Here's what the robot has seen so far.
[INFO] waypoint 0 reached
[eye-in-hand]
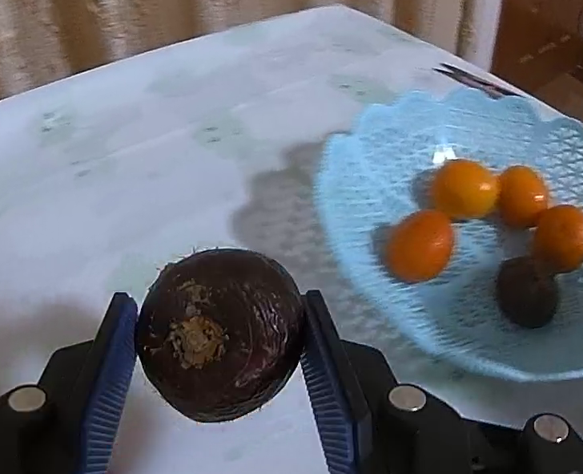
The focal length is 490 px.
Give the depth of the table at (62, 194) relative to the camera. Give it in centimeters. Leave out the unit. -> 32.1
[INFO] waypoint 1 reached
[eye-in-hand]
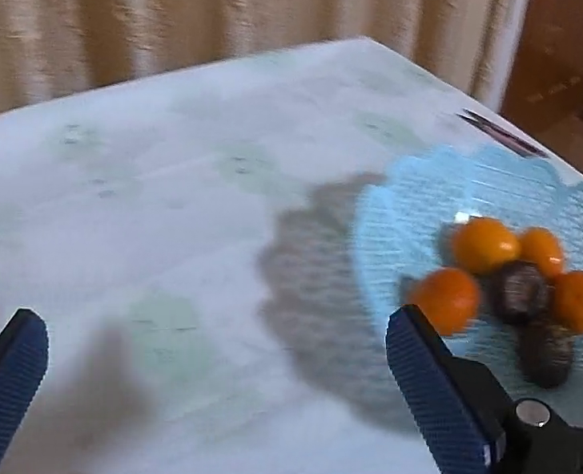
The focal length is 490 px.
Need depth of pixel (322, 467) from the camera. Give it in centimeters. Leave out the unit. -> 22.1
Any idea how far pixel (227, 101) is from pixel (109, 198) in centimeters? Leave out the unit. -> 16.3
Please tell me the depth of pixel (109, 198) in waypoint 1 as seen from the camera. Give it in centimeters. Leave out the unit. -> 33.7
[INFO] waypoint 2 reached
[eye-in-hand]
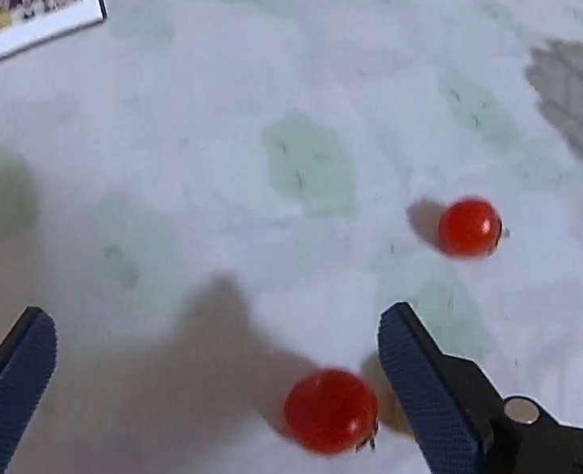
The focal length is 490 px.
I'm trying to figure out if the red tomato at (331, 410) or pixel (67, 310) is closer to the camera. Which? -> red tomato at (331, 410)
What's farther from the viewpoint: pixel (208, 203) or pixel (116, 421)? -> pixel (208, 203)
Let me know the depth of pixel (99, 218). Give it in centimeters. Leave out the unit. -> 20.0
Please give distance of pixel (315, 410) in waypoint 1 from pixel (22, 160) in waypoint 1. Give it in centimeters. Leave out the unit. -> 29.7
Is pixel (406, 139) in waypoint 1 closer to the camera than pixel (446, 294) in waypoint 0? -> No
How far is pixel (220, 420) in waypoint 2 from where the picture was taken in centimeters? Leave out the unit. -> 15.7
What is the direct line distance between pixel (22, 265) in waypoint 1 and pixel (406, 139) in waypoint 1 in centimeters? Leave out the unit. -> 33.1
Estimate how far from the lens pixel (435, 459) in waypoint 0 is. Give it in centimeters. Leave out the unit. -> 7.0
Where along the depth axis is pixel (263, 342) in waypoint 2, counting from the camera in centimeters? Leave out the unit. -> 17.7
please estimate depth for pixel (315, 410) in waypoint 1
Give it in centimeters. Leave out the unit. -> 24.4
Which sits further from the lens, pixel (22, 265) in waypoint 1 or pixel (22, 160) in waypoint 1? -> pixel (22, 160) in waypoint 1
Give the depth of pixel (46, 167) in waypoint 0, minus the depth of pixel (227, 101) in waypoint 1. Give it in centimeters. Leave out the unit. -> -10.4
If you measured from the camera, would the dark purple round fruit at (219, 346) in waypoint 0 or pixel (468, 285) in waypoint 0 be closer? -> dark purple round fruit at (219, 346) in waypoint 0
